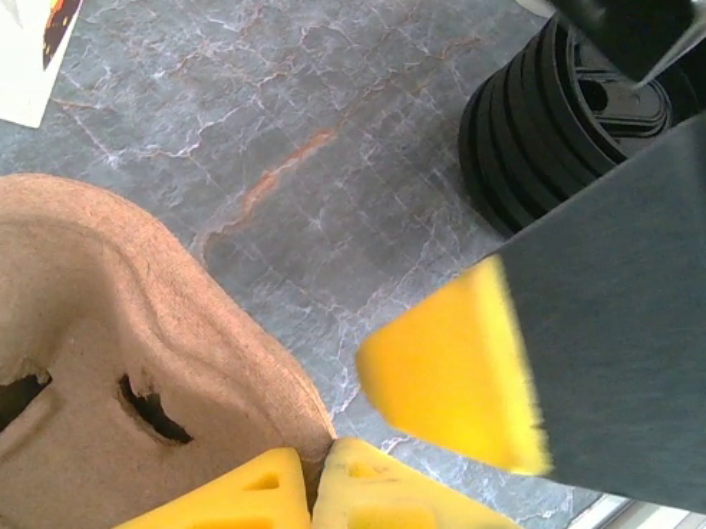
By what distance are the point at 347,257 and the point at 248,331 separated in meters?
0.134

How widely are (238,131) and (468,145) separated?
9.5 centimetres

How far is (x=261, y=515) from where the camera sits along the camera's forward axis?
70 mm

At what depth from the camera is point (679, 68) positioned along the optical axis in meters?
0.235

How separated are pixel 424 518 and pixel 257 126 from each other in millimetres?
180

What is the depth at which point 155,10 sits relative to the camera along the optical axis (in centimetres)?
21.3

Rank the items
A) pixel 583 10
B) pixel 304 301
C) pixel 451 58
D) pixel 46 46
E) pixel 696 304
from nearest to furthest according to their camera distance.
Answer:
pixel 696 304
pixel 583 10
pixel 46 46
pixel 304 301
pixel 451 58

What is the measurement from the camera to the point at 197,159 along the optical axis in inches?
8.13

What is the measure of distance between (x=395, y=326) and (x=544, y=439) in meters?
0.030

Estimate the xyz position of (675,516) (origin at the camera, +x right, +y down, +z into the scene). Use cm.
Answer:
(15.0, 11.8, 27.1)

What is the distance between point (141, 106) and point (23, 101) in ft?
0.141

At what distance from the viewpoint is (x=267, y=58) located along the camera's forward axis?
232mm

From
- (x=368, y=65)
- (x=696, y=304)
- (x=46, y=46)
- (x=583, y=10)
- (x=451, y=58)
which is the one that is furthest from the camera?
(x=451, y=58)

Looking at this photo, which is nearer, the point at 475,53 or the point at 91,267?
the point at 91,267

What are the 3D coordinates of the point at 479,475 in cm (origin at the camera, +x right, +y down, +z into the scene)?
(5.1, 8.5, 22.9)

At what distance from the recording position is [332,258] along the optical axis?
222 mm

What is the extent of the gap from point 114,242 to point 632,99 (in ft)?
0.634

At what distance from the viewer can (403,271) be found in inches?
9.31

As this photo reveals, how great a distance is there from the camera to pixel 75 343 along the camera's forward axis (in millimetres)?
124

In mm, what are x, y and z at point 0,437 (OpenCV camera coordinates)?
(-82, 40, 124)

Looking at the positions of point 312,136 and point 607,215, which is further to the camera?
point 312,136

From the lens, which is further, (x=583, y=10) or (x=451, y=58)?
(x=451, y=58)

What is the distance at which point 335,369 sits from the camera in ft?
0.693
